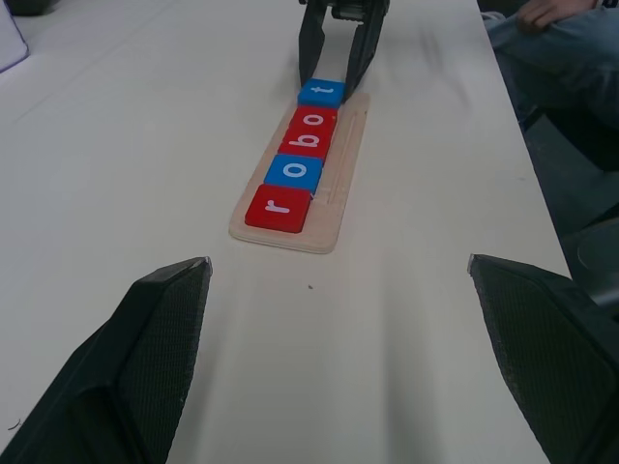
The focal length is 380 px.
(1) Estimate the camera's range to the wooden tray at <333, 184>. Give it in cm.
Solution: roughly 25.1 cm
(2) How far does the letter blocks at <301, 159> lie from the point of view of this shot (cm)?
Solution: roughly 25.9 cm
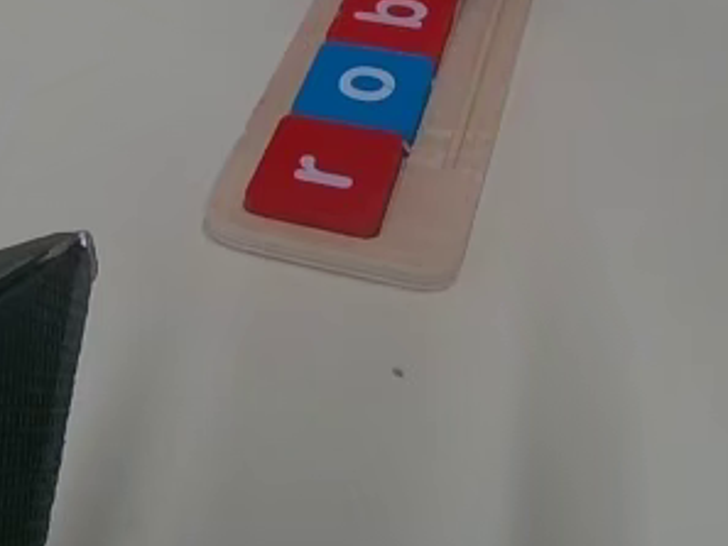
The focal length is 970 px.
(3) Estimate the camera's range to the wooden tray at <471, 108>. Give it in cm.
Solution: roughly 26.0 cm
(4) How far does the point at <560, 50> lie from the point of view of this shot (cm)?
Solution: roughly 27.8 cm
